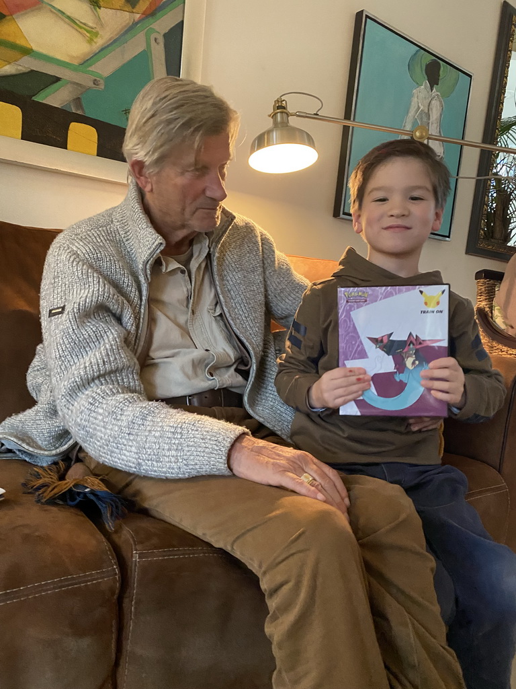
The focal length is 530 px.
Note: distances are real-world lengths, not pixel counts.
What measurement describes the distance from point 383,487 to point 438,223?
0.60 metres

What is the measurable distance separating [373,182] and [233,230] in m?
0.38

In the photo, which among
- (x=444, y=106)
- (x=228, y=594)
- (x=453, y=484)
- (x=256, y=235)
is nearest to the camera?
(x=228, y=594)

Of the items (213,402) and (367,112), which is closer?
(213,402)

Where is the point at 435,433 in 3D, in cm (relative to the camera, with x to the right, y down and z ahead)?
(37, 18, 110)

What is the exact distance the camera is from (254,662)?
0.83 metres

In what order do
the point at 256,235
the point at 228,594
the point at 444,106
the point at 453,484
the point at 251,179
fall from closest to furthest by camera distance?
1. the point at 228,594
2. the point at 453,484
3. the point at 256,235
4. the point at 251,179
5. the point at 444,106

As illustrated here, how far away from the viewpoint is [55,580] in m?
0.72

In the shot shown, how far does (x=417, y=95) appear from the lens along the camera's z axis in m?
2.42

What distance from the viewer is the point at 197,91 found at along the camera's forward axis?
112 cm

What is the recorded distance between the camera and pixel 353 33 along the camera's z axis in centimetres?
224

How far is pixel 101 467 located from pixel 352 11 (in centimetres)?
214

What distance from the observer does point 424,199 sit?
3.62ft

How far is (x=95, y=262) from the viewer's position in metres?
1.06

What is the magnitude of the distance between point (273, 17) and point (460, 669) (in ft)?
6.99

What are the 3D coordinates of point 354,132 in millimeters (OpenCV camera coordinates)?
(411, -901, 2266)

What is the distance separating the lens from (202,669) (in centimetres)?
80

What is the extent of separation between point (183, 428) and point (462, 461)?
2.69 ft

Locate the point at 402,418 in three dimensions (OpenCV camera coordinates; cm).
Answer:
(29, 15, 108)

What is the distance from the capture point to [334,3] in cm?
217

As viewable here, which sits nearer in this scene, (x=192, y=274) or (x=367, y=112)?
(x=192, y=274)

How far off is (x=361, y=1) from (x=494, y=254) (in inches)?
54.9

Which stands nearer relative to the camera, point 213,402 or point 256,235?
point 213,402
